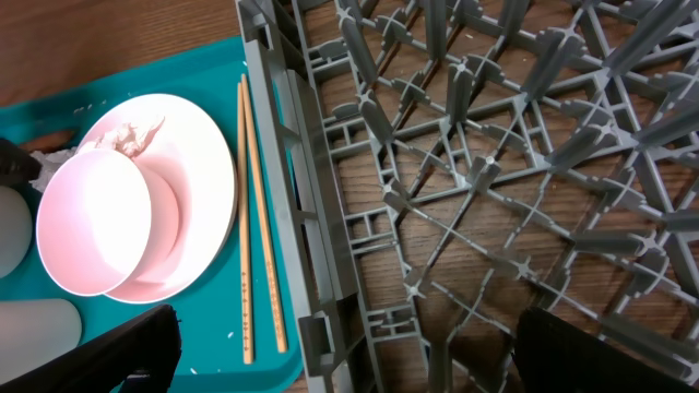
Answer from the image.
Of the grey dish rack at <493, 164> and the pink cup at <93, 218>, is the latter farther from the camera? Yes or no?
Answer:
yes
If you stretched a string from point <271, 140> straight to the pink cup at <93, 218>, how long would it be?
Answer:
25.4cm
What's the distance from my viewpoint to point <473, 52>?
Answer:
26.7cm
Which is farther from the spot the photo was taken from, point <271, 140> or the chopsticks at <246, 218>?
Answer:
the chopsticks at <246, 218>
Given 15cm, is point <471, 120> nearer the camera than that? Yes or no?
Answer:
no
